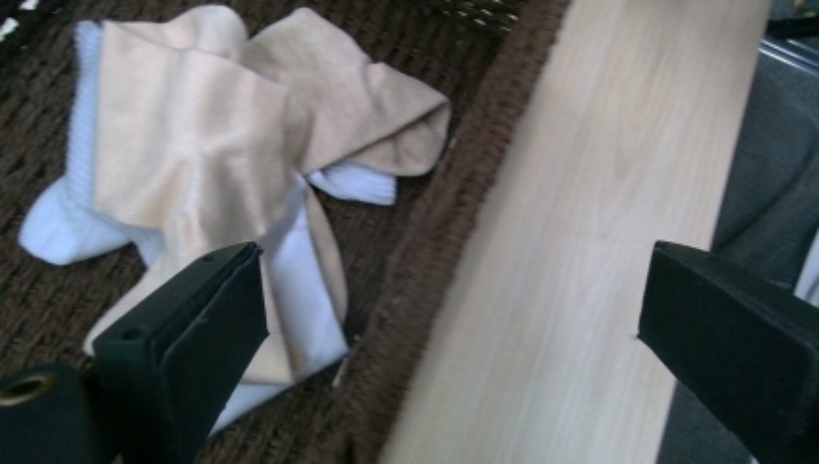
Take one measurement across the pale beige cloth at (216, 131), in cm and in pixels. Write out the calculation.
True size ≈ 11.0 cm
Edges: (159, 24), (270, 232)
Size in the image = sqrt((270 - 159)^2 + (232 - 24)^2) = 236 px
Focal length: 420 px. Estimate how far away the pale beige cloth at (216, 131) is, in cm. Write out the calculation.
Depth = focal length * true size / size in the image = 420 * 11.0 / 236 = 19.6 cm
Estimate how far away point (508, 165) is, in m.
0.259
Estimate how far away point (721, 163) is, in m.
0.283
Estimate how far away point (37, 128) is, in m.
0.224
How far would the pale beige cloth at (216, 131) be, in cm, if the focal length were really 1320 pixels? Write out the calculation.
Depth = focal length * true size / size in the image = 1320 * 11.0 / 236 = 61.5 cm
